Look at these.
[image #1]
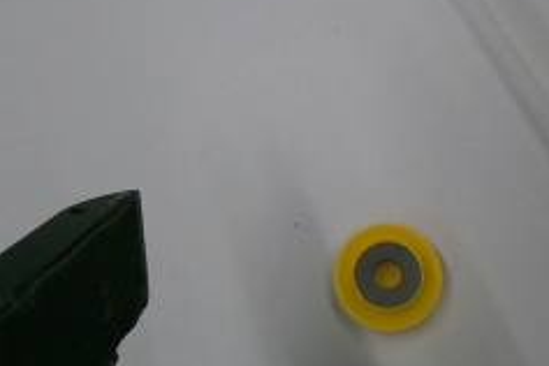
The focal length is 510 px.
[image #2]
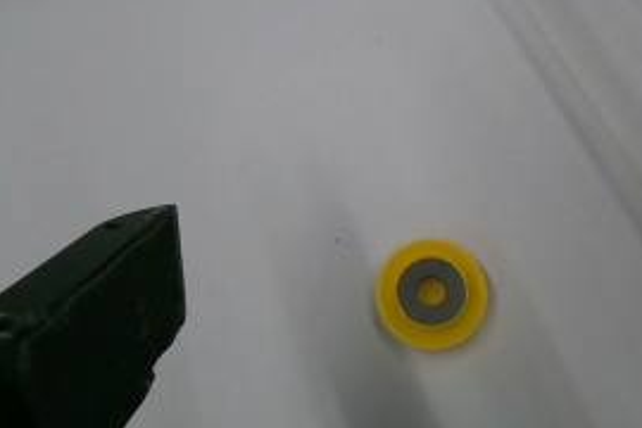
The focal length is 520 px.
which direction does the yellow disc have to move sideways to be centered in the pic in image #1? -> Left
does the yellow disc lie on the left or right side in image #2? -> Right
